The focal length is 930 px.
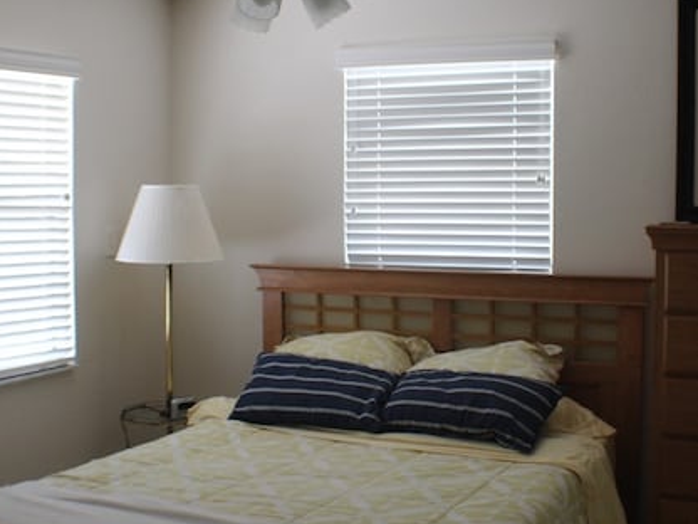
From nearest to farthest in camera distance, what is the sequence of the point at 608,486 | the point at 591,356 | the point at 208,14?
the point at 608,486 < the point at 591,356 < the point at 208,14

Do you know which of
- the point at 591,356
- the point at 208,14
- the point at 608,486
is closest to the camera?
the point at 608,486

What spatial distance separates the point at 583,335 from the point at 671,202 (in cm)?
67

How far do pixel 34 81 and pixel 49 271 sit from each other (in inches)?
32.1

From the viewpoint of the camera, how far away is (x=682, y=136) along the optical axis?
378 centimetres

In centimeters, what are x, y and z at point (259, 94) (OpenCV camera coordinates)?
(-44, -82, 458)

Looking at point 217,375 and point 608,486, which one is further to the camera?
point 217,375

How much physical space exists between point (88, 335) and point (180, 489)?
1569mm

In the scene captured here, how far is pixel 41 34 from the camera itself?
157 inches

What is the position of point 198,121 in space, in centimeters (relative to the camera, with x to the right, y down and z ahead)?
(-77, -72, 475)

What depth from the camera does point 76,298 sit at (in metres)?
4.24

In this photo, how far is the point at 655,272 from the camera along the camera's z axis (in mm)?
3686

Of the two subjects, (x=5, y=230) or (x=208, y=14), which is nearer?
(x=5, y=230)

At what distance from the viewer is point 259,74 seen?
457cm

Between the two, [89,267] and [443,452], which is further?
[89,267]

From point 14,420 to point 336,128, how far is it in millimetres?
1924

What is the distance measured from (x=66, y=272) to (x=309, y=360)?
3.91 ft

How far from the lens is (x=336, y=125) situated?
14.5 feet

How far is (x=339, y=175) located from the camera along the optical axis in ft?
14.5

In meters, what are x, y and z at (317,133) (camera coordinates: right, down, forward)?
(-0.15, -0.62, 4.46)

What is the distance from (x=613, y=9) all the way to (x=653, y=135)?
57 cm

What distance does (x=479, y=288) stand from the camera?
4080 millimetres

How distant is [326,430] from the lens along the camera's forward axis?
368 cm
